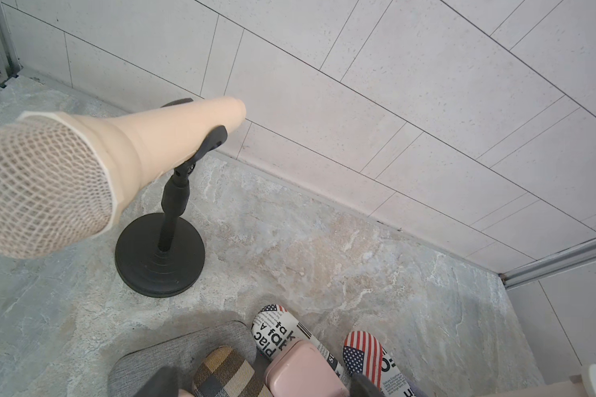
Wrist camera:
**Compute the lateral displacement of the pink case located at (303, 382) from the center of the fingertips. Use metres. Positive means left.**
-0.043

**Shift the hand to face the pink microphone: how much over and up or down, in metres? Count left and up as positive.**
(0.076, 0.059)

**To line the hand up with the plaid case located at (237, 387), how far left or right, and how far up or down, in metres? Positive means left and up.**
(0.028, -0.171)

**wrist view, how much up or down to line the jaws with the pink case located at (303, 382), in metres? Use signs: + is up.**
-0.196

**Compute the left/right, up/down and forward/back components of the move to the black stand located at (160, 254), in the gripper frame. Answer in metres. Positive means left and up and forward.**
(0.135, -0.100, 0.228)

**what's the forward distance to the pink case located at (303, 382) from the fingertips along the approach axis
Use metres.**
0.130

